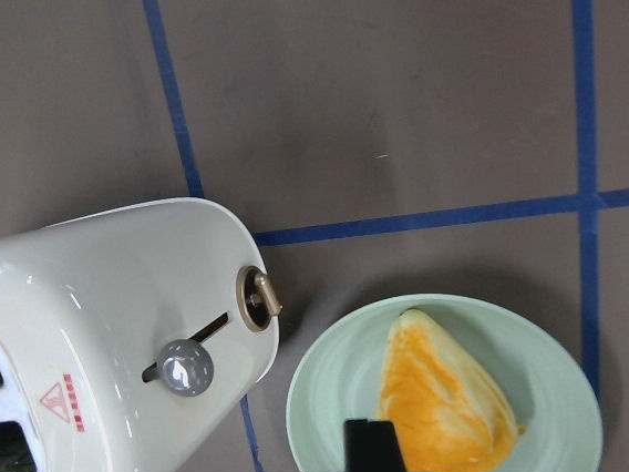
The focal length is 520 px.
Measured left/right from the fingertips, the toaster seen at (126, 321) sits 94 millimeters left.
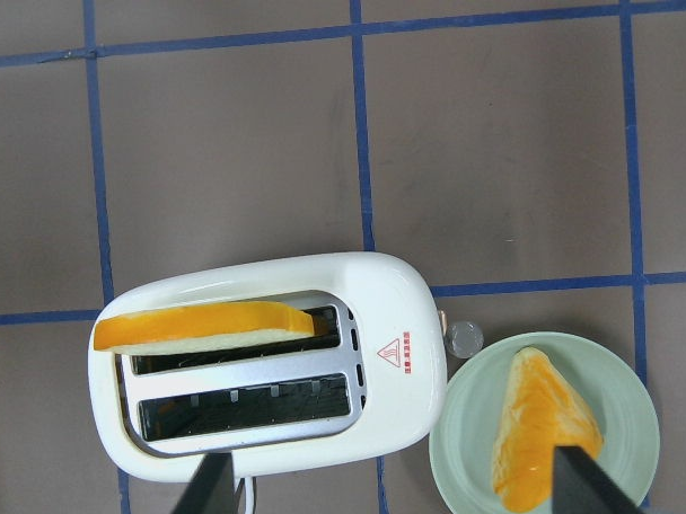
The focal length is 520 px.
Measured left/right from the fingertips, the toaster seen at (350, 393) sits 13 millimeters left.
